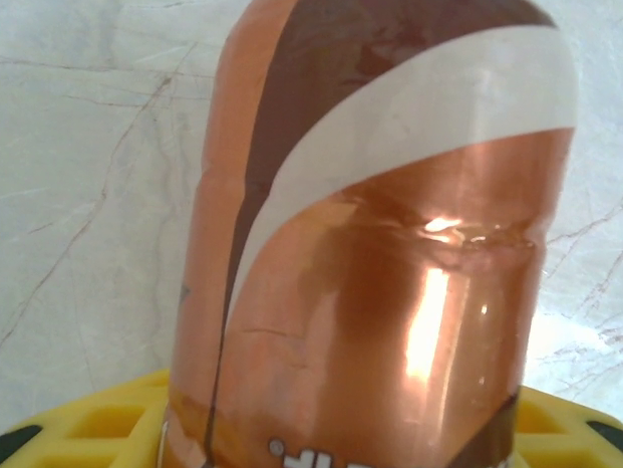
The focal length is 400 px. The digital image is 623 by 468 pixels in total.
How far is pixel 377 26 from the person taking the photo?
55mm

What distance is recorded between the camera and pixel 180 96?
10.9 cm

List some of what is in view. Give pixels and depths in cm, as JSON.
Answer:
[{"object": "brown-and-orange-labelled bottle", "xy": [394, 273], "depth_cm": 5.2}]

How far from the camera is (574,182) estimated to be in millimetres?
108

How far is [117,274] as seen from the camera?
0.103 m

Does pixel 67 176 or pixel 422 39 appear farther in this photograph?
pixel 67 176

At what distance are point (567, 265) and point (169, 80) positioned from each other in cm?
12.0

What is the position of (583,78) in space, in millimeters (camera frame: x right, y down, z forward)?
(77, -44, 112)

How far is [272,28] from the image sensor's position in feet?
0.193

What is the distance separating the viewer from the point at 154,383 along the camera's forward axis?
0.256ft

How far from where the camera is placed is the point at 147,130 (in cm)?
10.7

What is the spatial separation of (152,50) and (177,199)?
0.044 metres

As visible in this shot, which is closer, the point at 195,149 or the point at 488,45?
the point at 488,45

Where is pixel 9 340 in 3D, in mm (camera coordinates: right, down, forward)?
(-78, 28, 100)

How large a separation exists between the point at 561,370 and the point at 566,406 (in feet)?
0.134

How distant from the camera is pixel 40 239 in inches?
4.07

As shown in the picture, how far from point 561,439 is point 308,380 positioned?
0.131 feet
